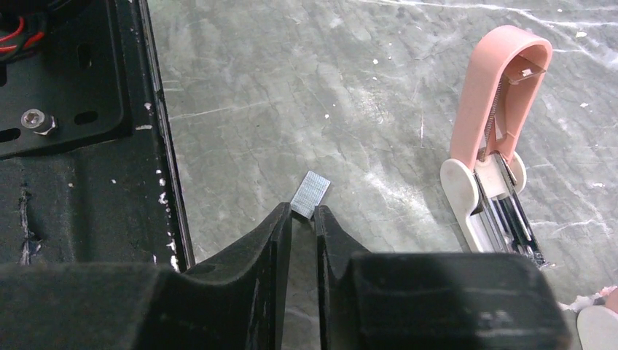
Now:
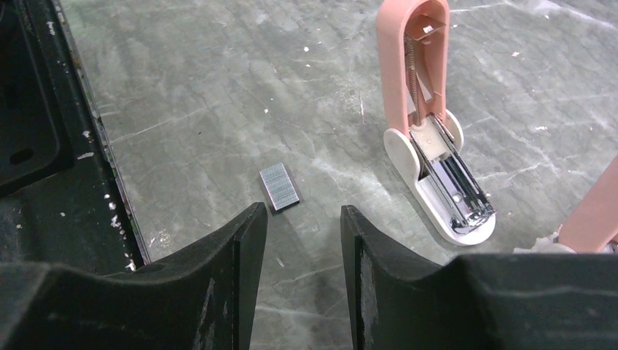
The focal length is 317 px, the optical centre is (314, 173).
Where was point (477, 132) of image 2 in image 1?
[533, 177]
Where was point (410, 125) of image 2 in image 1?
[476, 159]
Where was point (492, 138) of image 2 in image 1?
[547, 185]
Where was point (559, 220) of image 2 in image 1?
[603, 282]
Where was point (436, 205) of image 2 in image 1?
[484, 243]
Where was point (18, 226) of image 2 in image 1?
[70, 184]
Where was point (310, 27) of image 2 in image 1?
[383, 40]
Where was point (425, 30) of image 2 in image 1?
[523, 73]
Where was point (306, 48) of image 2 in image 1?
[375, 60]
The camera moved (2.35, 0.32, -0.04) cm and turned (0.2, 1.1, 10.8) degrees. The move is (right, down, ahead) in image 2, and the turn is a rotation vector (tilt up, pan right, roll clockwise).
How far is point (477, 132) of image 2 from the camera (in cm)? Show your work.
In image 1: (533, 177)
Lens distortion: small
With the camera's turn undone = (533, 177) rotated by (-0.2, -1.1, -10.8) degrees = (521, 138)
Shift in x = 521 - 477 = 44 px
Pixels from centre = 521 - 314 = 207 px
Depth = (focal length * move right - pixels from centre * move ahead) / shift = (317 * 2.35 - 207 * (-0.04)) / 44 = (744.95 - (-8.28)) / 44 = 753.23 / 44 = 17.1 cm
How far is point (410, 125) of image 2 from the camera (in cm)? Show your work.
In image 1: (476, 159)
Lens distortion: small
With the camera's turn undone = (476, 159) rotated by (-0.2, -1.1, -10.8) degrees = (463, 131)
Shift in x = 463 - 410 = 53 px
Pixels from centre = 463 - 314 = 149 px
Depth = (focal length * move right - pixels from centre * move ahead) / shift = (317 * 2.35 - 149 * (-0.04)) / 53 = (744.95 - (-5.96)) / 53 = 750.91 / 53 = 14.2 cm
